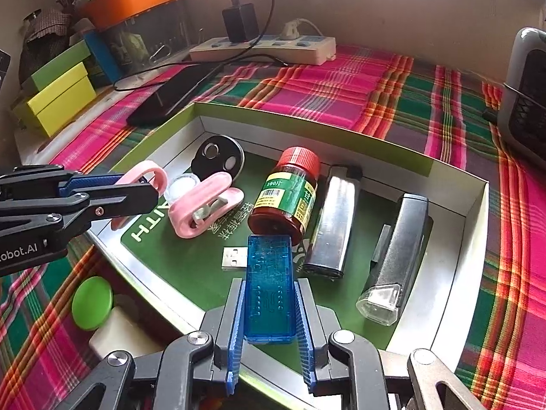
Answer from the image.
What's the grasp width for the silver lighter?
2.0 centimetres
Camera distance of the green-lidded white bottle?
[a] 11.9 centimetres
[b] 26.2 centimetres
[a]
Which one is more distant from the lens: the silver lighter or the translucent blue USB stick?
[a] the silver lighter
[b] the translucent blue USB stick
[a]
